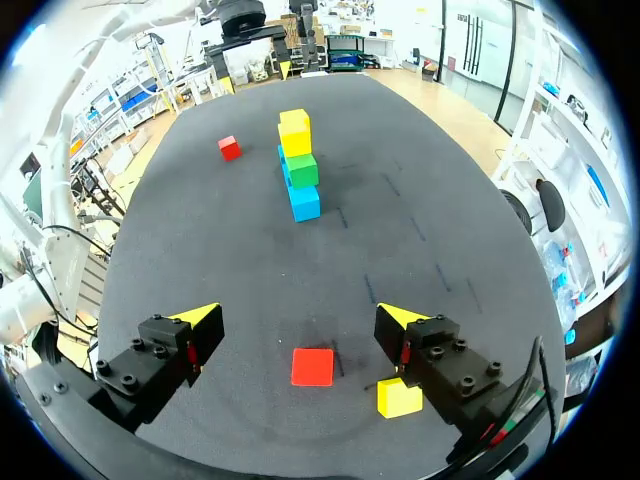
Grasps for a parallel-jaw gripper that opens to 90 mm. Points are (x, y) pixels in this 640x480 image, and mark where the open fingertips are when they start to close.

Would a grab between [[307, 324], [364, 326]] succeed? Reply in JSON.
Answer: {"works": false, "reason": "misses"}

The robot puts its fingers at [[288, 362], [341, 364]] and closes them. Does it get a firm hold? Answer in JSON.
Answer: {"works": true}

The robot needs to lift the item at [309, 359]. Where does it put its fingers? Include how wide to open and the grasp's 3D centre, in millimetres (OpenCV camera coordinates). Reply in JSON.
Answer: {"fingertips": [[284, 365], [344, 365]], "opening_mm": 51, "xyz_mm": [6, 112, 152]}

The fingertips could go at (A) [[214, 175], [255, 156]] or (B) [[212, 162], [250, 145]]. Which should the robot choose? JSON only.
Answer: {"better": "B", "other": "misses"}

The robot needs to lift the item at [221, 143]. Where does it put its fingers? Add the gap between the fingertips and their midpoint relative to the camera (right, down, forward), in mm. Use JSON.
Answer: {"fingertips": [[217, 157], [244, 146]], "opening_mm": 51, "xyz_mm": [-133, -143, 334]}

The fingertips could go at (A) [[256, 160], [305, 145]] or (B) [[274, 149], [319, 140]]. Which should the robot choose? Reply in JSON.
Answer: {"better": "B", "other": "finger_hits_object"}

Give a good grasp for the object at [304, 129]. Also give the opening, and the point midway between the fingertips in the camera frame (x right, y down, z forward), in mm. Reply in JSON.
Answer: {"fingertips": [[274, 154], [321, 144]], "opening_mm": 55, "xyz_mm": [-11, -96, 228]}

